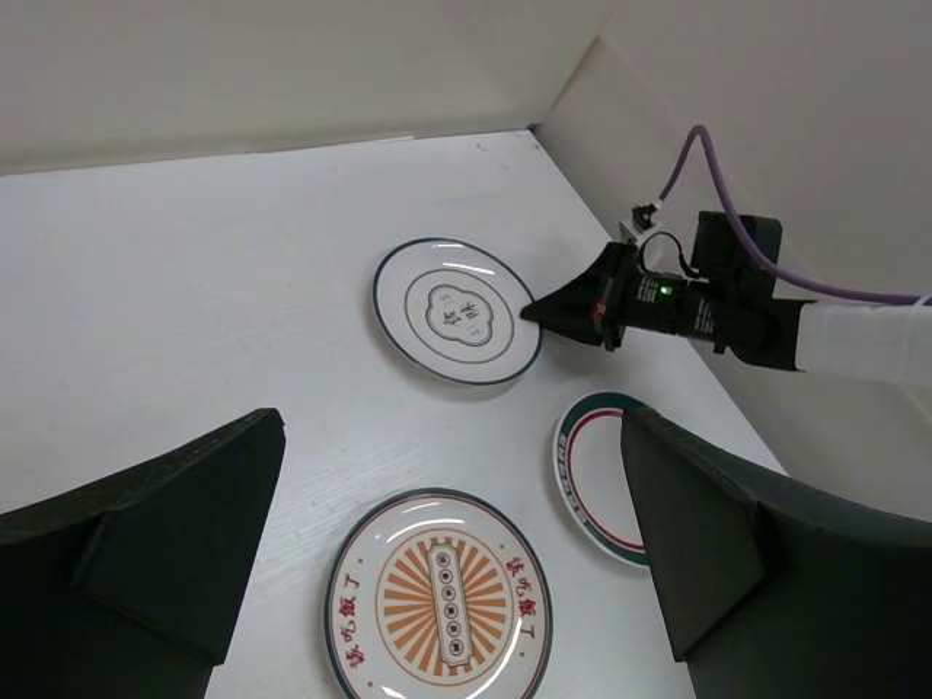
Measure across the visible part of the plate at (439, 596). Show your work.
True span: about 17.4 cm
Edges: (326, 594), (548, 594)
Apparent span = 548 - 326 = 222 px
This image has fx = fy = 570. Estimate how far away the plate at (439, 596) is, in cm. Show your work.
Distance from the camera = focal length * true span / apparent span = 570 * 17.4 / 222 = 44.7 cm
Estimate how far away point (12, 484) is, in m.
0.362
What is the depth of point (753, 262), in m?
0.481
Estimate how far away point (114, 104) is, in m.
0.474
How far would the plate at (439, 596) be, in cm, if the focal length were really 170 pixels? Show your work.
Distance from the camera = focal length * true span / apparent span = 170 * 17.4 / 222 = 13.3 cm
